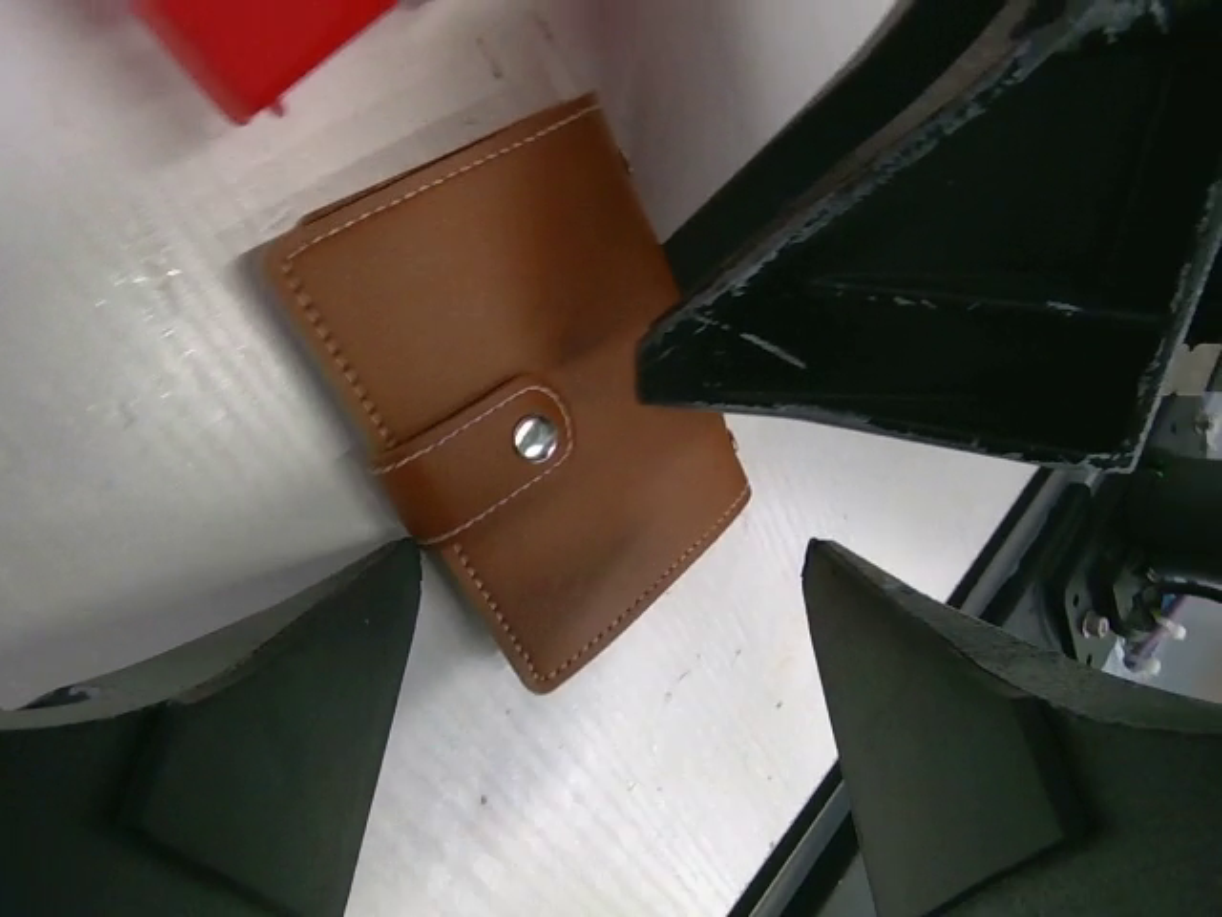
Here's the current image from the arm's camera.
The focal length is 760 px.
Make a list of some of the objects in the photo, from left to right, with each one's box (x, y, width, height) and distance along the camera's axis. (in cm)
- red box: [136, 0, 259, 124], 10.6 cm
- brown leather wallet: [265, 97, 483, 595], 14.1 cm

